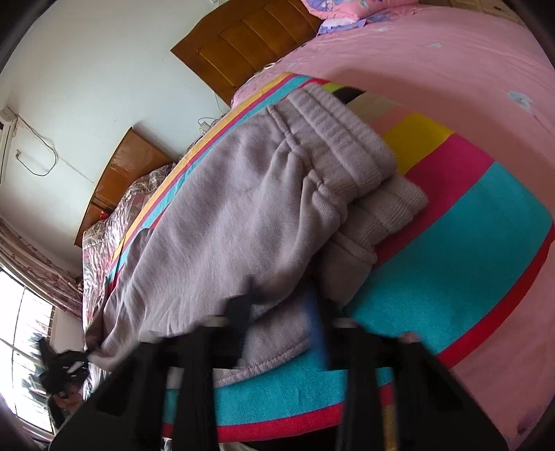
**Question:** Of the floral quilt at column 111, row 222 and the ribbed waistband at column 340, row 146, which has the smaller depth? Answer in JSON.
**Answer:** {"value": "ribbed waistband"}

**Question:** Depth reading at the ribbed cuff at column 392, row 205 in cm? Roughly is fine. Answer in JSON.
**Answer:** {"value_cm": 12}

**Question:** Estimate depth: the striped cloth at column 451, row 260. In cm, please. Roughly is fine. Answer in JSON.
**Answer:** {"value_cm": 10}

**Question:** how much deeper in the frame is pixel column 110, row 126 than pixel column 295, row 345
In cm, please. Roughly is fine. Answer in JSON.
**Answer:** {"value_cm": 99}

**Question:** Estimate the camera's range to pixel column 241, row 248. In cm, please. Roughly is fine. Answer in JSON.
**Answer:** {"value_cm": 15}

